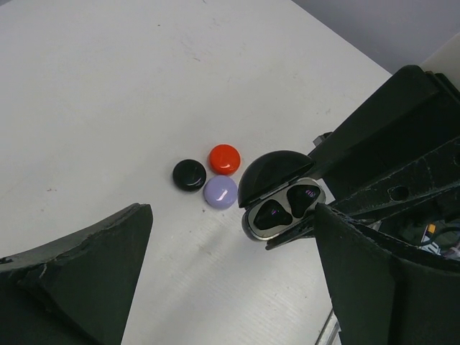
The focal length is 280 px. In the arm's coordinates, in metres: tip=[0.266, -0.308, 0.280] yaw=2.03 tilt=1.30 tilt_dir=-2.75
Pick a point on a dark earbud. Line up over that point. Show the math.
Dark earbud: pixel (272, 215)
Where the gripper would land: (188, 263)
Error right in the image ≈ 0.020 m
Error up in the image ≈ -0.004 m
Image right, in the arm's axes = (cos(yaw), sin(yaw)) = (cos(2.03), sin(2.03)) = (-0.443, 0.896)
Image up, in the arm's axes = (-sin(yaw), cos(yaw)) = (-0.896, -0.443)
Move = error right × image right + error up × image up = 0.020 × (-0.443, 0.896) + (-0.004) × (-0.896, -0.443) = (-0.005, 0.020) m
Goal = tip + move = (0.266, -0.308) + (-0.005, 0.020) = (0.261, -0.288) m
Distance to move = √((-0.005)² + 0.020²) = 0.021 m
Lined up to begin with (within 0.02 m)? 0.021 ≥ 0.02, so no
